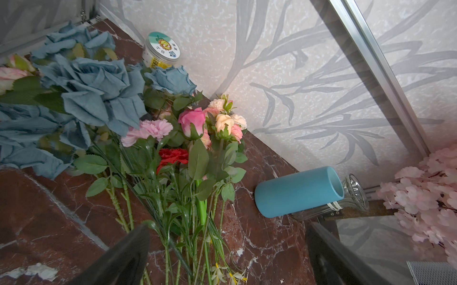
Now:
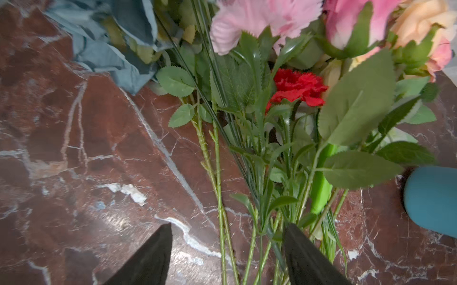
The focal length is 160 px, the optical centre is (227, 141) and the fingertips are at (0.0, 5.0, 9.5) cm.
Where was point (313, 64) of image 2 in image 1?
[182, 143]
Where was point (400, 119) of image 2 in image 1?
[228, 162]
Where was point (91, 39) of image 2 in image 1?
[21, 147]
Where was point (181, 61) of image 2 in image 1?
[96, 151]
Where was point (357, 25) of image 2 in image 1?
[191, 129]
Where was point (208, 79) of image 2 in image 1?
[118, 159]
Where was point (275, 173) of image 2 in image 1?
[173, 207]
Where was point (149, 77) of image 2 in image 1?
[68, 164]
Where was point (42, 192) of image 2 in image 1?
out of view
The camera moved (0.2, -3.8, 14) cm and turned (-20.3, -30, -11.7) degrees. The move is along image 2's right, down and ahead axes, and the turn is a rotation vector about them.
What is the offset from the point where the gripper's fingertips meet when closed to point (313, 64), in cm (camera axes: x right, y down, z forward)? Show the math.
Match in image 1: (182, 143)
Lens distortion: small
Corrected for the turn = (182, 143) rotated by (20.3, 30, 11.7) degrees = (275, 82)
Disparity in x = 275 − 313 = -38 px
Pixels from centre = 275 − 227 = 48 px
Depth = (focal length × move right − pixels from centre × move ahead) / disparity = (160 × 0.2 − 48 × 14) / (-38) = (32 − 672) / (-38) = -640 / (-38) = 16.8 cm
Right of the camera ≈ 9.0 cm
Down from the camera ≈ -7.7 cm
Offset = (right, down, depth) − fingertips = (9.0, -7.7, 16.8) − (0.0, 5.0, 9.5) = (9.0, -12.7, 7.3) cm
Between the fingers? no
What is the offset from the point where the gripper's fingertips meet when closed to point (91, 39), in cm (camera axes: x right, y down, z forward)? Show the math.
Match in image 1: (21, 147)
Lens distortion: small
Corrected for the turn = (21, 147) rotated by (20.3, 30, 11.7) degrees = (161, 72)
Disparity in x = 161 − 91 = 70 px
Pixels from centre = 161 − 227 = -66 px
Depth = (focal length × move right − pixels from centre × move ahead) / disparity = (160 × 0.2 − (-66) × 14) / 70 = (32 − (-924)) / 70 = 956 / 70 = 13.7 cm
Right of the camera ≈ -11.7 cm
Down from the camera ≈ -8.2 cm
Offset = (right, down, depth) − fingertips = (-11.7, -8.2, 13.7) − (0.0, 5.0, 9.5) = (-11.7, -13.2, 4.2) cm
Between the fingers? no
